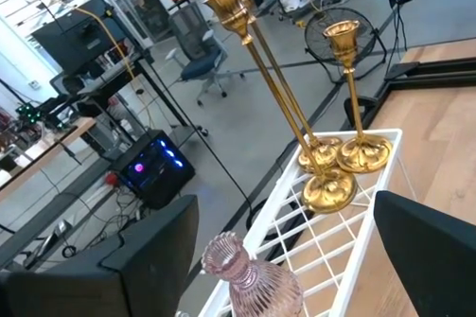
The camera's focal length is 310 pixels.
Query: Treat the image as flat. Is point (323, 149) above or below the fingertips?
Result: Above
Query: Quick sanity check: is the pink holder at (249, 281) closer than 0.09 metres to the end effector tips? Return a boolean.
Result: False
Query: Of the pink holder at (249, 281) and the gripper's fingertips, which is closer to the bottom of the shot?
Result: The pink holder at (249, 281)
